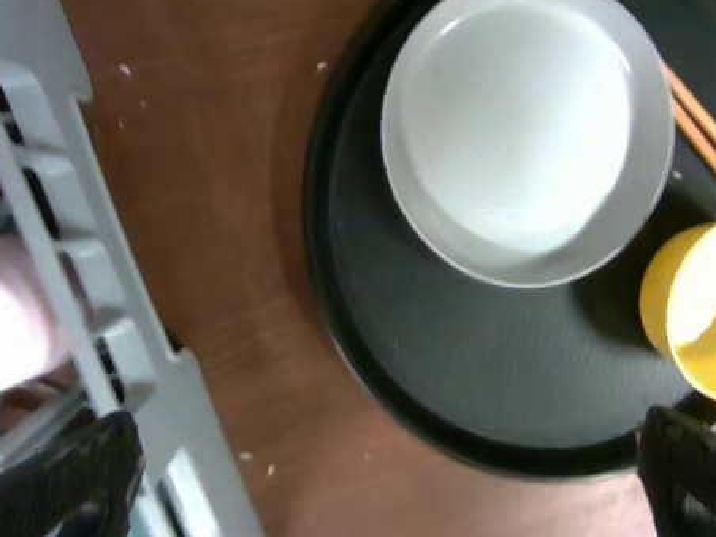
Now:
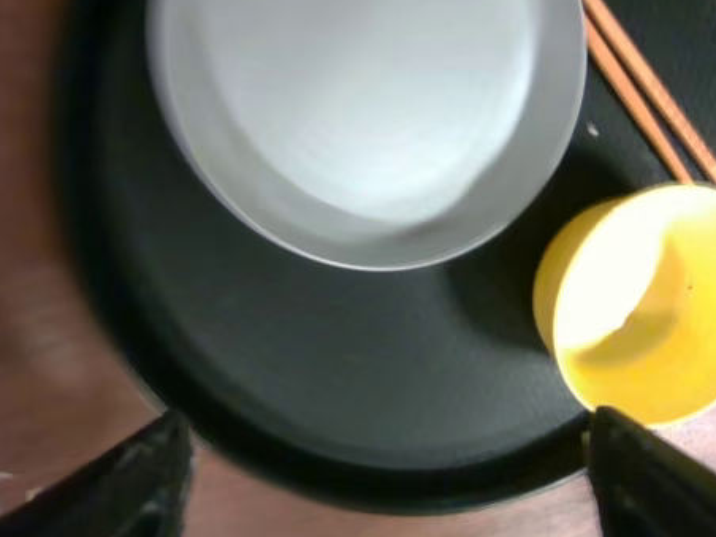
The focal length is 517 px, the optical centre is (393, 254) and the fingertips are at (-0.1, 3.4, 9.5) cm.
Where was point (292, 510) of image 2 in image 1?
[462, 482]
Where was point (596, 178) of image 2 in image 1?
[680, 211]
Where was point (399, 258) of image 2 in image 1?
[540, 278]
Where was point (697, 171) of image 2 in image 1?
out of view
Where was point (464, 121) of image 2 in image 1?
[582, 173]
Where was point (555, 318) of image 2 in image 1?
[667, 321]
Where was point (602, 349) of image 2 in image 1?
[698, 344]
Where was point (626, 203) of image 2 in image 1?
[711, 229]
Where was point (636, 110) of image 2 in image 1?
[710, 158]
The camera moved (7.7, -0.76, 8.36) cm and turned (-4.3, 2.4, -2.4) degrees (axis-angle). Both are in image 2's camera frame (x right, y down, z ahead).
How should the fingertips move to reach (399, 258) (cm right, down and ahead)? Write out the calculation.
In image 1: (540, 278)
Lens distortion: small
Corrected for the turn = (540, 278) rotated by (4.3, -2.4, 2.4) degrees = (516, 245)
Parallax in x = 516 - 399 = 117 px
Pixels from centre = 516 - 393 = 123 px
Depth = (focal length · move right - pixels from centre · move ahead) / parallax = (517 · 7.7 - 123 · 8.36) / 117 = (3980.9 - 1028.28) / 117 = 2952.62 / 117 = 25.2 cm
Right of the camera = (x - centre x) · depth / focal length = (399 - 393) · 25.2 / 517 = 0.3 cm
Down from the camera = (y - centre y) · depth / focal length = (258 - 254) · 25.2 / 517 = 0.2 cm
Offset = (right, down, depth) - fingertips = (0.3, 0.2, 25.2) - (-0.1, 3.4, 9.5) = (0.4, -3.2, 15.7) cm
Is that point where the fingertips would close? no
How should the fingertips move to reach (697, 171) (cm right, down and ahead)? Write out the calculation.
In image 1: out of view, so can't triangulate
Depth ≈ 28.5 cm
Right of the camera = (x - centre x) · depth / focal length = (697 - 393) · 28.5 / 517 = 16.8 cm
Down from the camera = (y - centre y) · depth / focal length = (171 - 254) · 28.5 / 517 = -4.6 cm
Offset = (right, down, depth) - fingertips = (16.8, -4.6, 28.5) - (-0.1, 3.4, 9.5) = (16.9, -8.0, 19.0) cm
Is that point where the fingertips would close? no
